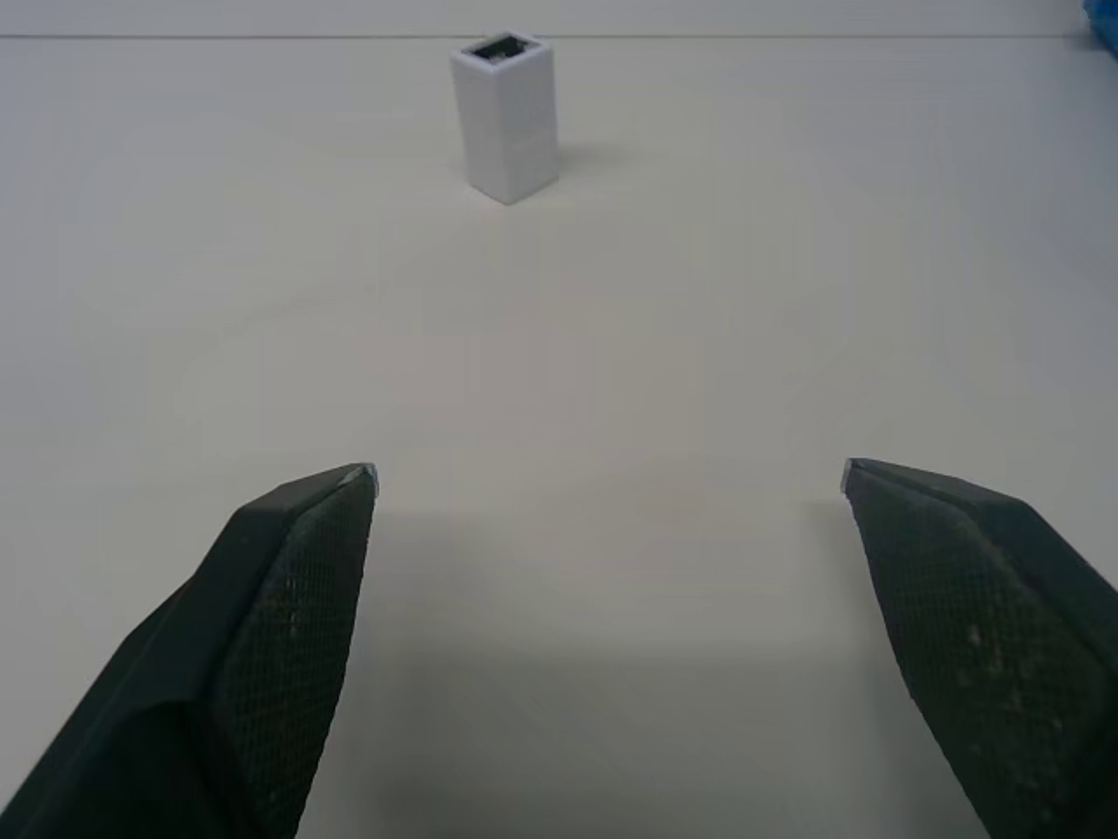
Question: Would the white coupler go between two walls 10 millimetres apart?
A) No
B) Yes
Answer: A) No

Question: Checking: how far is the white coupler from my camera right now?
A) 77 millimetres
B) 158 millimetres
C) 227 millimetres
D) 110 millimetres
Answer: B) 158 millimetres

